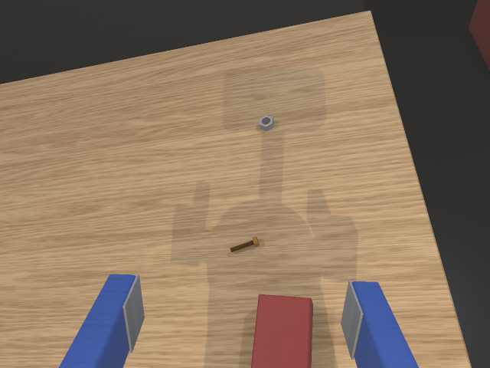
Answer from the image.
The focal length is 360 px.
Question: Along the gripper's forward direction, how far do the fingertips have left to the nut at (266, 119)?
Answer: 0.395m

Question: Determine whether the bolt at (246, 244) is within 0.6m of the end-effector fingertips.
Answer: yes

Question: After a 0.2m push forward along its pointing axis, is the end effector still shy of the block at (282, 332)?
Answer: no

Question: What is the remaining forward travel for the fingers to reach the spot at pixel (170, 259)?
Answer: 0.249m

